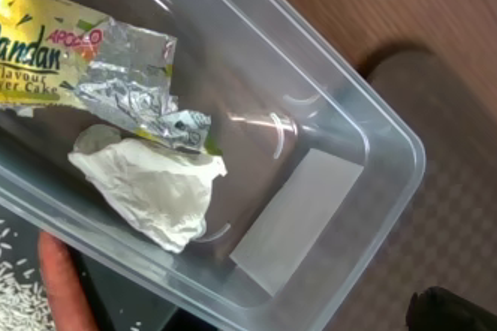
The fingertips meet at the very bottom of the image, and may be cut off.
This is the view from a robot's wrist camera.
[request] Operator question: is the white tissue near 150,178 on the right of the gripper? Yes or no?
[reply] No
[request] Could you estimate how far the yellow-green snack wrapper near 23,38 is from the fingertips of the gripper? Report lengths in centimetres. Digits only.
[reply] 16.8
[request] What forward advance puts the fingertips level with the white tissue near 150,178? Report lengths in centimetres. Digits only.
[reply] 15.6
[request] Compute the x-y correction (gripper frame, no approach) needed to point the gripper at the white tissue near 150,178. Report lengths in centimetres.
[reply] left 1.5, then down 6.0
